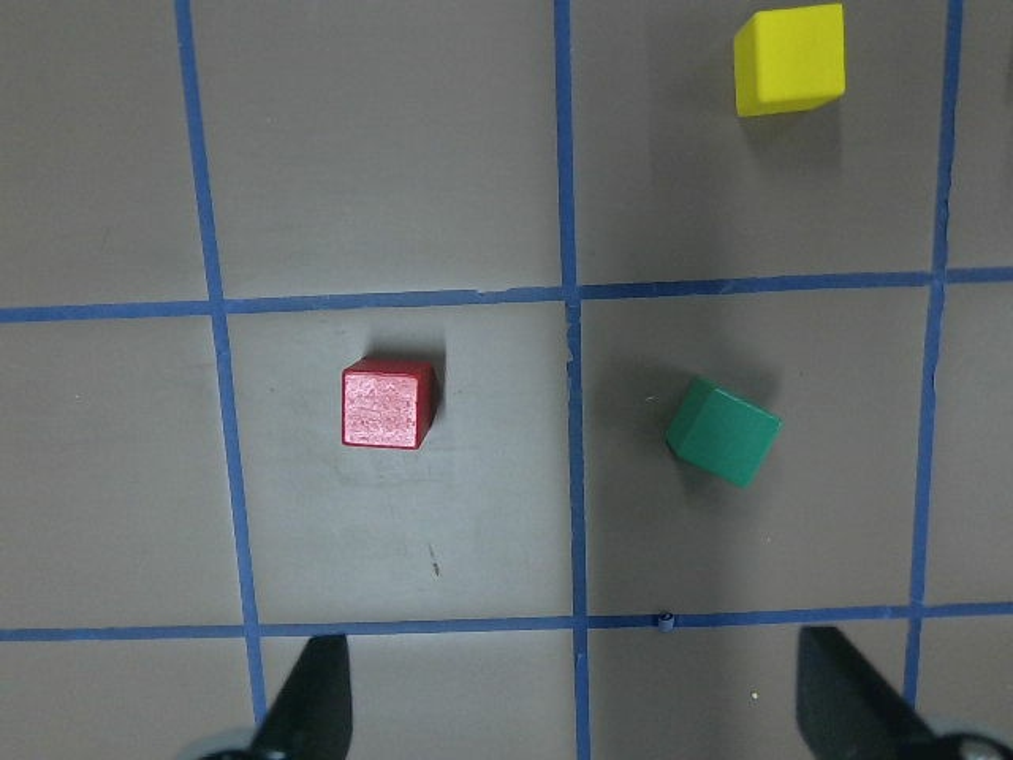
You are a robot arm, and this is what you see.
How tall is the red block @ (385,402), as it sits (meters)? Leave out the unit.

0.062

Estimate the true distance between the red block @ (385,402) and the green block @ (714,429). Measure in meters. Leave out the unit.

0.209

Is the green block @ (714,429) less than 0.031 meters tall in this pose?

No

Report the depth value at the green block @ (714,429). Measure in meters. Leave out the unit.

0.474

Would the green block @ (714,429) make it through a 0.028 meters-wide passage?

No

